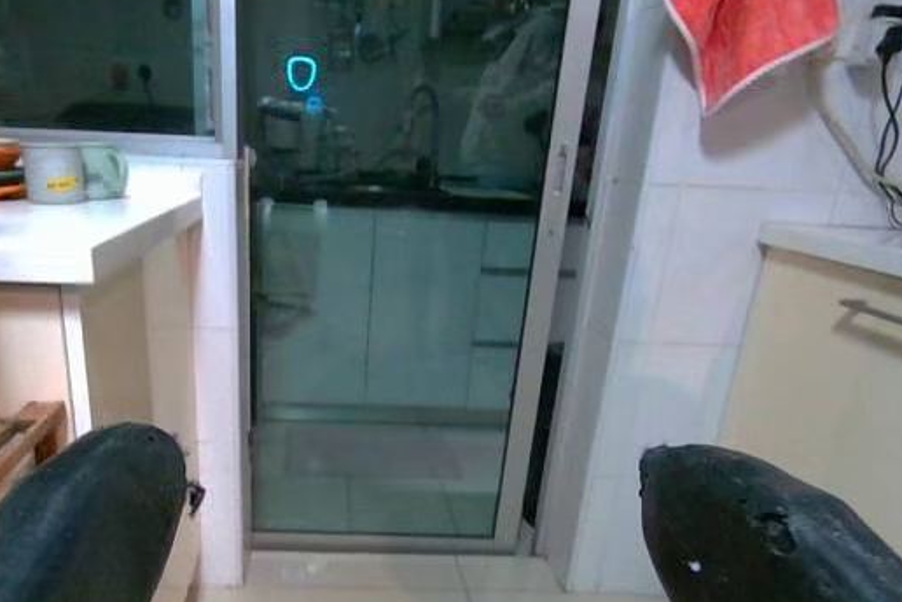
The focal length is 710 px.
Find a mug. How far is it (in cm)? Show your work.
Position in the image: (53, 165)
Opposite edges: (52, 144), (56, 201)
Apparent span = √((56 − 52)² + (201 − 144)²) = 57 px
Physical span ≈ 7.1 cm
Depth = focal length × physical span / apparent span = 710 × 7.1 / 57 = 88.4 cm
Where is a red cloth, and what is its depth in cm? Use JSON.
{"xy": [745, 28], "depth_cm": 96.9}
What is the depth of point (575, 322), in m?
1.283
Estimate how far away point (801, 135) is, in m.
1.066
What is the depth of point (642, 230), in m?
1.120
